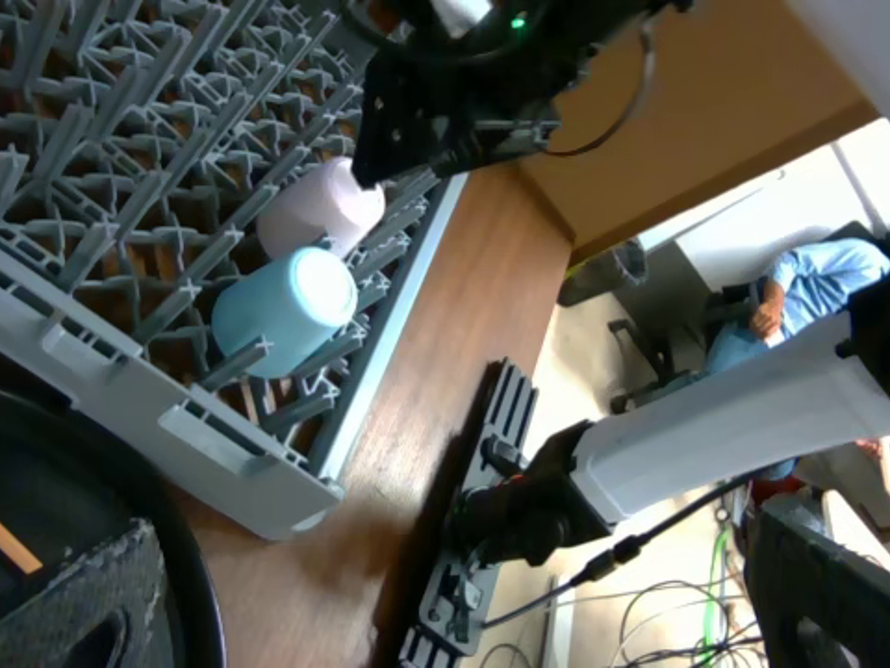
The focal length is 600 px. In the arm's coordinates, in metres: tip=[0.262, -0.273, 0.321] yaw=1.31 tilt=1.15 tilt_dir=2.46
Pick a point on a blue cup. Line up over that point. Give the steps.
Blue cup: pixel (292, 303)
Spot straight below the gripper: (17, 638)
Offset right in the image ≈ 0.069 m
Offset up in the image ≈ 0.188 m
Image right, in the arm's axes = (cos(yaw), sin(yaw)) = (cos(1.31), sin(1.31)) = (0.258, 0.966)
Image up, in the arm's axes = (-sin(yaw), cos(yaw)) = (-0.966, 0.258)
Move = offset right × image right + offset up × image up = 0.069 × (0.258, 0.966) + 0.188 × (-0.966, 0.258) = (-0.164, 0.115) m
New position = tip + move = (0.262, -0.273) + (-0.164, 0.115) = (0.098, -0.158) m
Length of the move = √((-0.164)² + 0.115²) = 0.200 m
Already lined up (within 0.02 m)? 0.200 ≥ 0.02, so no
